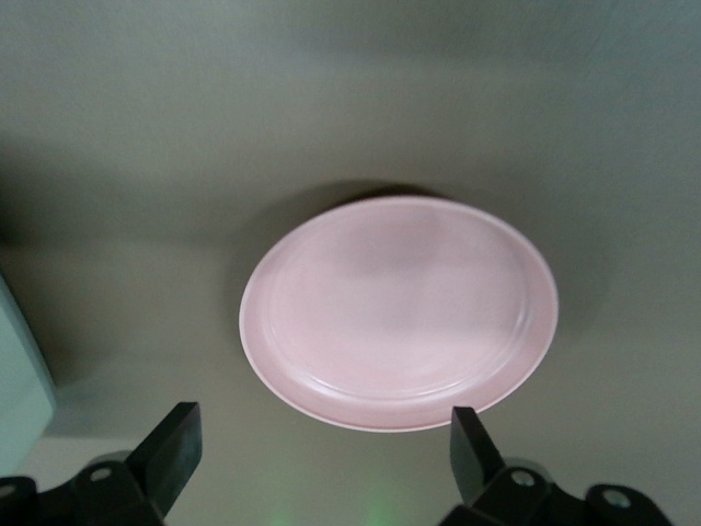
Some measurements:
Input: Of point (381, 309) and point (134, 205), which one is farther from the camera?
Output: Point (381, 309)
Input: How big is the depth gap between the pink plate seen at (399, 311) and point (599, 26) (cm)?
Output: 9.0 centimetres
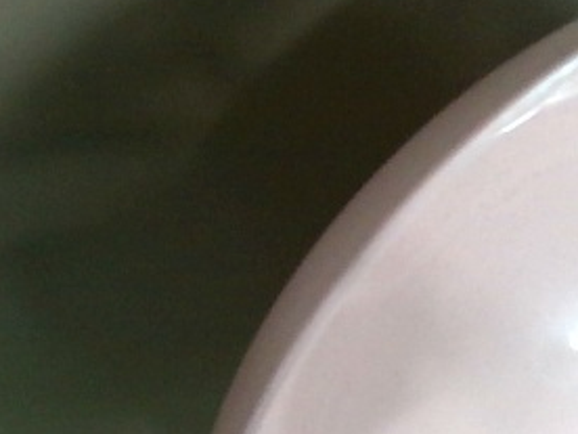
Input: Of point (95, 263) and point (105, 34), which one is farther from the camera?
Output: Point (95, 263)
